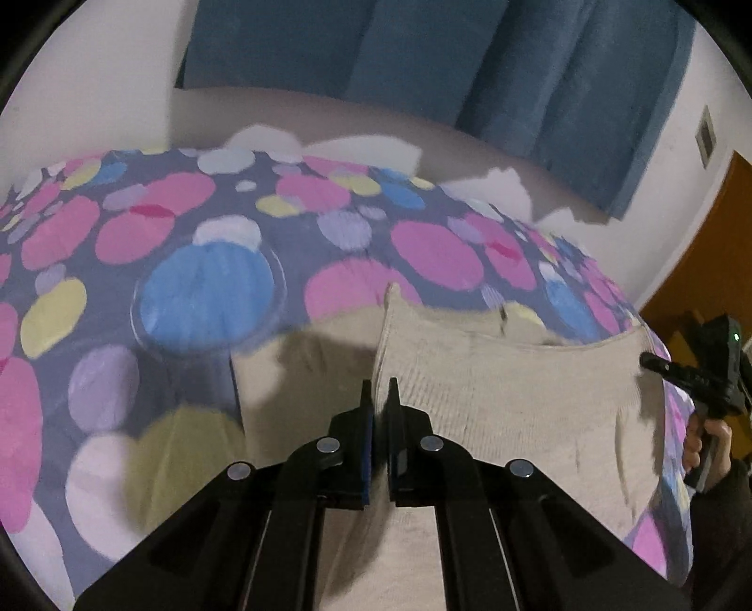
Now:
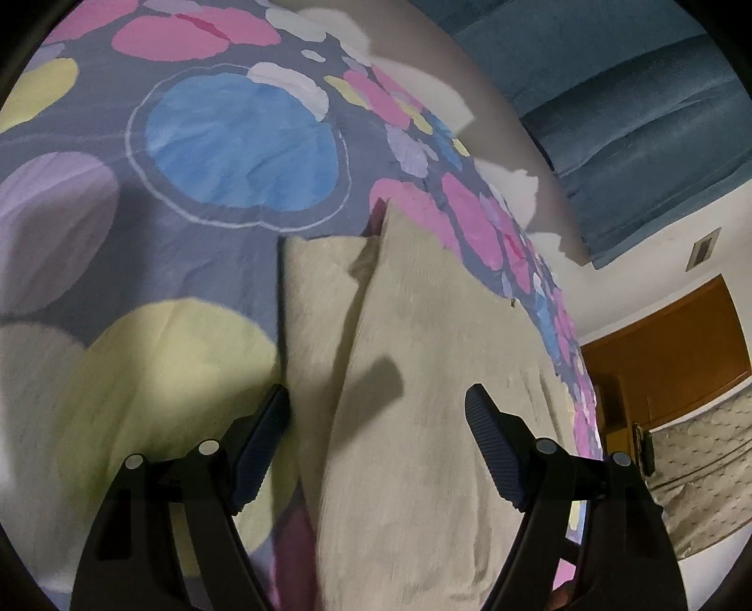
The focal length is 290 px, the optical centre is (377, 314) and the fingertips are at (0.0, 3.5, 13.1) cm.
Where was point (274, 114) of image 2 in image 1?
[217, 265]
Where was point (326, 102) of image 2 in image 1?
[257, 231]
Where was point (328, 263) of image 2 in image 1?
[266, 363]
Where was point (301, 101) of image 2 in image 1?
[236, 242]
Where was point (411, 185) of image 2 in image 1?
[350, 260]
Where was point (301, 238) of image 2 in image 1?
[244, 355]
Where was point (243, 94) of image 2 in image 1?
[193, 261]
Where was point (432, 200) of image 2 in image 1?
[375, 263]
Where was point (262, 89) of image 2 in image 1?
[206, 247]
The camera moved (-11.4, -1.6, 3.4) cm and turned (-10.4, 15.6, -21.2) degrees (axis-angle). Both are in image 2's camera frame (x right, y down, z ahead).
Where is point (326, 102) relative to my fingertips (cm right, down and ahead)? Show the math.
Same point in image 1: (257, 231)
Lens distortion: noticeable, but triangulation still works here
Without the rotation = (257, 231) rotated by (10.4, -15.6, 21.2) degrees = (197, 85)
Parallax in x = 197 - 326 = -129 px
Pixels from centre = 197 - 377 = -180 px
Depth = (focal length * move right - pixels from centre * move ahead) / parallax = (290 * (-11.4) - (-180) * 3.4) / (-129) = (-3306 - (-612)) / (-129) = -2694 / (-129) = 20.9 cm
Right of the camera: about -4.7 cm
Down from the camera: about -19.3 cm
From the fingertips = (right, down, depth) - fingertips = (-4.7, -19.3, 20.9) - (0.0, 3.5, 13.1) = (-4.7, -22.8, 7.8) cm
Would closing now pinch that exact spot? no
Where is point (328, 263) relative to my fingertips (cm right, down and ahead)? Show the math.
Same point in image 1: (266, 363)
Lens distortion: too large to triangulate
Depth by eye: about 14.1 cm
Right of the camera = (x - centre x) * depth / focal length = (328 - 377) * 14.1 / 290 = -2.4 cm
Down from the camera = (y - centre y) * depth / focal length = (263 - 314) * 14.1 / 290 = -2.5 cm
From the fingertips = (right, down, depth) - fingertips = (-2.4, -2.5, 14.1) - (0.0, 3.5, 13.1) = (-2.4, -6.0, 1.0) cm
Would closing now pinch that exact spot? no
